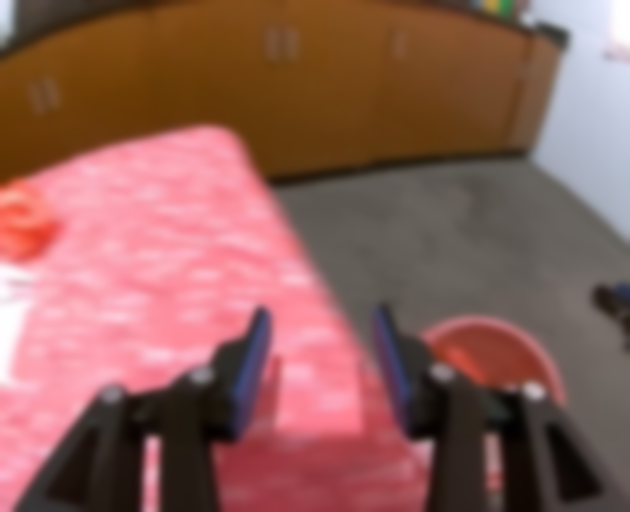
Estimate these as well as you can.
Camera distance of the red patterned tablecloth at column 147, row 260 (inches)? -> about 9 inches
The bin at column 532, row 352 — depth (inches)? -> about 16 inches
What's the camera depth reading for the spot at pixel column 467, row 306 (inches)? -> about 31 inches
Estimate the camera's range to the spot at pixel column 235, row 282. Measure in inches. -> about 8 inches
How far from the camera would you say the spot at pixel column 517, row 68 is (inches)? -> about 40 inches
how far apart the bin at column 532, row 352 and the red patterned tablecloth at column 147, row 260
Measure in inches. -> about 21 inches
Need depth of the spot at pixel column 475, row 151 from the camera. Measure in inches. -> about 52 inches
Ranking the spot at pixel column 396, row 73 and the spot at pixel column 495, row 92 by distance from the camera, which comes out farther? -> the spot at pixel column 495, row 92
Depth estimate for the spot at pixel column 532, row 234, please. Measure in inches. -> about 40 inches
